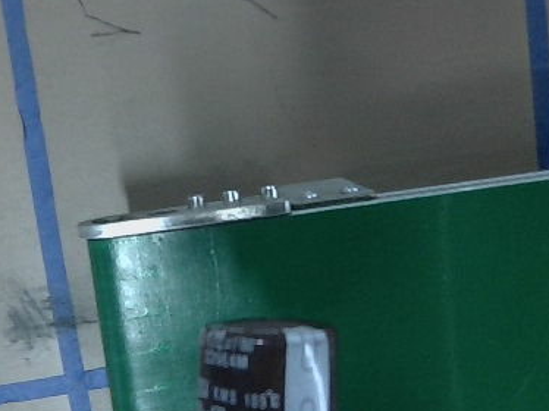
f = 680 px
distance camera the point at (432, 404)

Roughly 11.1 inches from the viewpoint.

distance camera the point at (115, 112)

Roughly 12.6 inches from the viewpoint.

distance camera the point at (188, 275)

Roughly 10.5 inches from the viewpoint.

